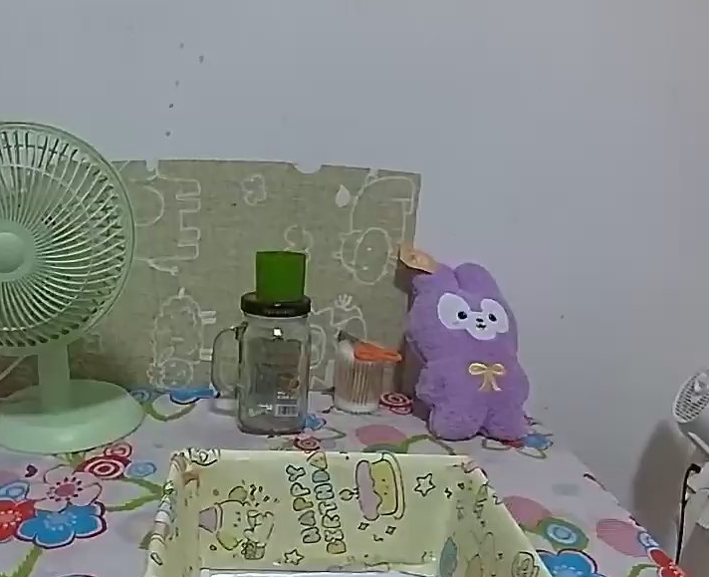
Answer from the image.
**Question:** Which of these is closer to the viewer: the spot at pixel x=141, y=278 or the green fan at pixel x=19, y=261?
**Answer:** green fan at pixel x=19, y=261

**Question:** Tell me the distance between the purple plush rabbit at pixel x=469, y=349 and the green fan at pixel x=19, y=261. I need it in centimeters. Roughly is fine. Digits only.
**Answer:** 47

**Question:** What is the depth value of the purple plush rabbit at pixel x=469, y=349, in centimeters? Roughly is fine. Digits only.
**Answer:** 68

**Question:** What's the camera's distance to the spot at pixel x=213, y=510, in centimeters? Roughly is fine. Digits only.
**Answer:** 36

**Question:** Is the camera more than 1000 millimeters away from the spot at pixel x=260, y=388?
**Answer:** no

